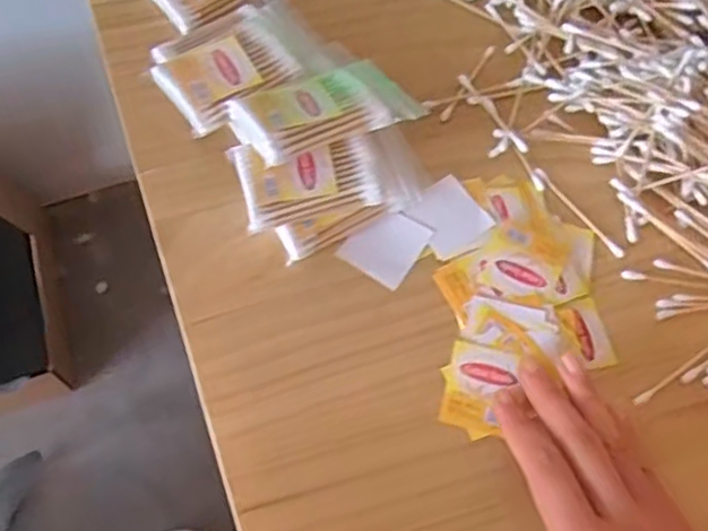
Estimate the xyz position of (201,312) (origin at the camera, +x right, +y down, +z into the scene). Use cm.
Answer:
(-8.0, 2.5, 37.0)

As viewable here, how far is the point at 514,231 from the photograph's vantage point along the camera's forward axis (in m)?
0.390

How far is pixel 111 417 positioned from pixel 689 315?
2.281 feet

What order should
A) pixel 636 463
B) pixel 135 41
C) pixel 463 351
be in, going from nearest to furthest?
pixel 636 463, pixel 463 351, pixel 135 41

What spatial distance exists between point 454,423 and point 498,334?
52 mm

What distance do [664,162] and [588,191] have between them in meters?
0.047

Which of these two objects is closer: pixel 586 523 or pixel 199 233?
pixel 586 523

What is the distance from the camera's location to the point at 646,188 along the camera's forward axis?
1.347 feet

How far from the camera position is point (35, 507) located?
792 millimetres

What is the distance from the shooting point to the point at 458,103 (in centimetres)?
44.0

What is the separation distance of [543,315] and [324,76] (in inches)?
7.21

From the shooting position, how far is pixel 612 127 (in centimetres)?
42.3

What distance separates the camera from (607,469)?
0.305 m

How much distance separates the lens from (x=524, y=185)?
0.413 meters

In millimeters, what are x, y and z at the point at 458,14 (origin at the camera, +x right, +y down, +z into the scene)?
(72, -173, 481)

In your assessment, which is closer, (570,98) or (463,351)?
(463,351)

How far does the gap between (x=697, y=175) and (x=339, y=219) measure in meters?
0.209

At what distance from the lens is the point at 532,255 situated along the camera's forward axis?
15.14 inches

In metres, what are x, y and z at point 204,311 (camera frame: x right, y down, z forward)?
(-0.079, 0.024, 0.371)

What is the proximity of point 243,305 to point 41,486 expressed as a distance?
22.18 inches

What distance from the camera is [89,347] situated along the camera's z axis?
37.28 inches

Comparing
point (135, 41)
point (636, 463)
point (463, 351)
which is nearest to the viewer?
point (636, 463)

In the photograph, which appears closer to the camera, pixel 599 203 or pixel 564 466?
pixel 564 466
